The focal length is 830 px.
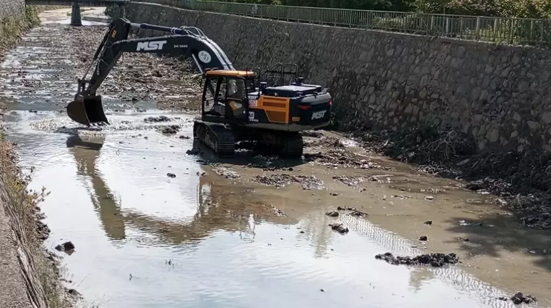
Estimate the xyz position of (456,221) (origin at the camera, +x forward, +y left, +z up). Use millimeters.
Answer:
(13905, -3025, -1116)

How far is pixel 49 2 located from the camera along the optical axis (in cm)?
7622

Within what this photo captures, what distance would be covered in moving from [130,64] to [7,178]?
31.3 metres

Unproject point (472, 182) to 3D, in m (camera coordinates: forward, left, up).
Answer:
(16.65, -3.93, -0.56)

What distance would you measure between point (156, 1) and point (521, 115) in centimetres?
5928

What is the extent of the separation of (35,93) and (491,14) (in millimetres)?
16008

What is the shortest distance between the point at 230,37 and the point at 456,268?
99.5 ft

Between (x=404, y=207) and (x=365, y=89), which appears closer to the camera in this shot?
(x=404, y=207)

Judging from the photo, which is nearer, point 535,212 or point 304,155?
point 535,212

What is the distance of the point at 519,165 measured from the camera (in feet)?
54.0

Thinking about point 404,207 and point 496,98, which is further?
point 496,98

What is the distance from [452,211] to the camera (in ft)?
47.8

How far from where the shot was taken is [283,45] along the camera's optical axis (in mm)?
31744

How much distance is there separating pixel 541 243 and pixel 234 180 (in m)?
6.22

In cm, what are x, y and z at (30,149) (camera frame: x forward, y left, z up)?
(1888, 557, 9)

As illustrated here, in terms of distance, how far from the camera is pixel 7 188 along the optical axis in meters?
9.46

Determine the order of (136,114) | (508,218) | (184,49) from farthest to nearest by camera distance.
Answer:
(136,114)
(184,49)
(508,218)

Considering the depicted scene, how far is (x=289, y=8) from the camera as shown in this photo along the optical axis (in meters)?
34.3

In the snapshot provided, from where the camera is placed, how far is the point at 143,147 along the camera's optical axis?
1976 centimetres

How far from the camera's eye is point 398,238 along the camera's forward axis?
42.1 ft

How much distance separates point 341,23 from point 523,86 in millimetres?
11687

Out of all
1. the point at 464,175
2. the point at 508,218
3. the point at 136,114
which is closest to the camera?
the point at 508,218

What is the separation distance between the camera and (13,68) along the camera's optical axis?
3729cm
